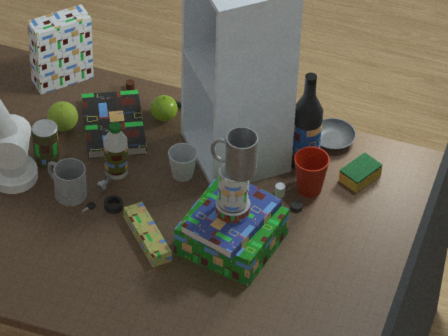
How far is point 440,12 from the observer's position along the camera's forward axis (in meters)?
5.844

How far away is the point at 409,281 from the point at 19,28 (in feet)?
7.772

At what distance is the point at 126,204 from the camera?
426.9 cm

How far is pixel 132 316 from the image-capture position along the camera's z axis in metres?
4.005

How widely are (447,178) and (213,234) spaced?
59.3 centimetres

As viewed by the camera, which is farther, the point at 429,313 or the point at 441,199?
the point at 429,313

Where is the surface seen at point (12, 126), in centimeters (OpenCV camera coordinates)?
(-52.7, -10.4, 418.3)

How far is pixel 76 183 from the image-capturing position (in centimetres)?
420.7

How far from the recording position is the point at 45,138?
168.18 inches

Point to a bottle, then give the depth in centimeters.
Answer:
(307,118), 423.3 centimeters

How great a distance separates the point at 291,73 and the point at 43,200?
716mm

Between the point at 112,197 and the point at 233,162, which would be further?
the point at 112,197

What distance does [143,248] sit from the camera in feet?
13.584

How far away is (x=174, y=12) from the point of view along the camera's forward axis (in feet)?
19.058

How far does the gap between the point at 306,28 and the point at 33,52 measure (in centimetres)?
151.9

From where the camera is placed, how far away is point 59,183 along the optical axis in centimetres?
421.1

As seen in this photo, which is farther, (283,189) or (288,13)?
(283,189)

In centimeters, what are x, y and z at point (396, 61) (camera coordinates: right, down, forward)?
(58.2, -35.8, 565.3)

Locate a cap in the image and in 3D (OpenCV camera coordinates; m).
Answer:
(280,190), at (0.144, 0.056, 4.277)
